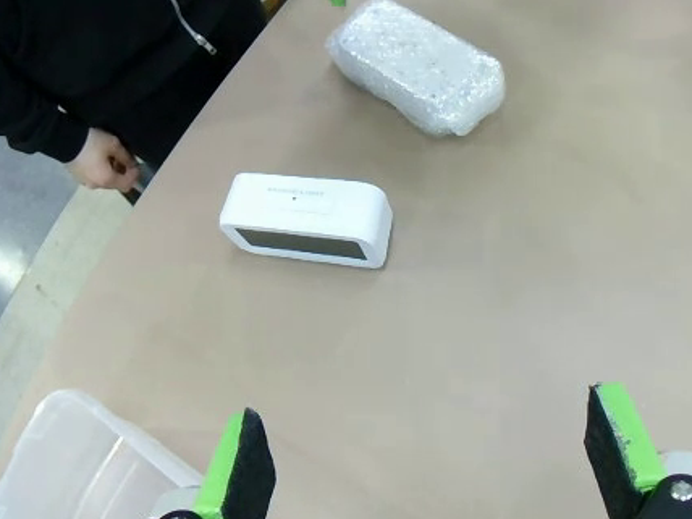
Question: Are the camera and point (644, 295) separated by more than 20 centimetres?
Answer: Yes.

